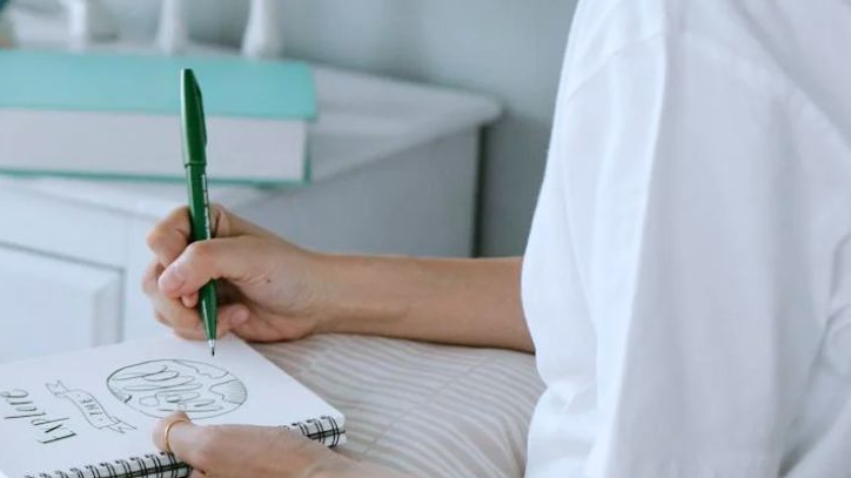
The green pen — how long is it?
15 cm

open gripper how much for the green pen?
1 cm

Where along the depth axis is the mint green book at (140,114), counting from the camera?
166 cm

I want to know how far the spiral notebook is from the camera.
128 cm

